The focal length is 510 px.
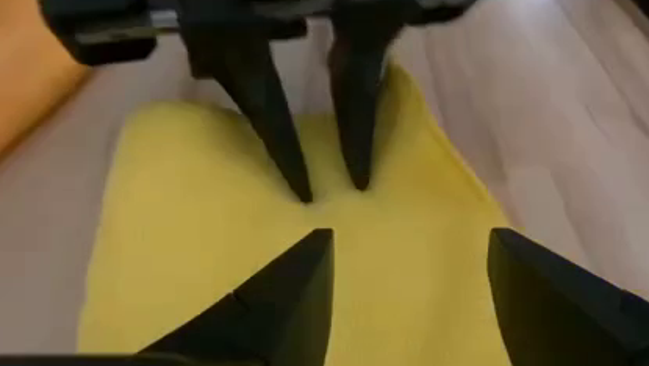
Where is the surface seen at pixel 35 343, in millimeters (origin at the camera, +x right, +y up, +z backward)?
(-89, -49, -167)

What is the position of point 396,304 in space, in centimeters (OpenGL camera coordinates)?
(2.6, -4.2, -17.9)

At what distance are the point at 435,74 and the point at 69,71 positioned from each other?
18.8 cm

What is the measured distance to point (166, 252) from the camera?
0.19m

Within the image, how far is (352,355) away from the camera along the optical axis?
0.546 feet

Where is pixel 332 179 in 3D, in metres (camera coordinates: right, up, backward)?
(0.004, 0.002, -0.216)

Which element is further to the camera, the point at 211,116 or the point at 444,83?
the point at 444,83

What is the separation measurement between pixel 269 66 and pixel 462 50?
0.15 metres

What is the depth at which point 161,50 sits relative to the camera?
0.927 feet

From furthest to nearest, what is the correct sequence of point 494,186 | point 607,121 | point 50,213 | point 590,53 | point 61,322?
1. point 590,53
2. point 607,121
3. point 494,186
4. point 50,213
5. point 61,322

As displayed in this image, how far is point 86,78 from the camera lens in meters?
0.26

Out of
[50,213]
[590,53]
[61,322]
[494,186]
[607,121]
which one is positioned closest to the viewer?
[61,322]

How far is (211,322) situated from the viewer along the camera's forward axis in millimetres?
68

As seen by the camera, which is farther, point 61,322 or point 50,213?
point 50,213

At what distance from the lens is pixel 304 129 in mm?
238

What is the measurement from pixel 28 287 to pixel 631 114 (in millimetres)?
295

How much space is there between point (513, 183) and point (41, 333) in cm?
19.1

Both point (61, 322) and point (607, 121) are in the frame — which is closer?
point (61, 322)

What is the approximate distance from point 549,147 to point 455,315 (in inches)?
4.58

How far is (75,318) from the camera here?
6.84 inches

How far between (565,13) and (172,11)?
28.3cm

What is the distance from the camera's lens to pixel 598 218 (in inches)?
8.48

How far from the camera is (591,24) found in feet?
1.11
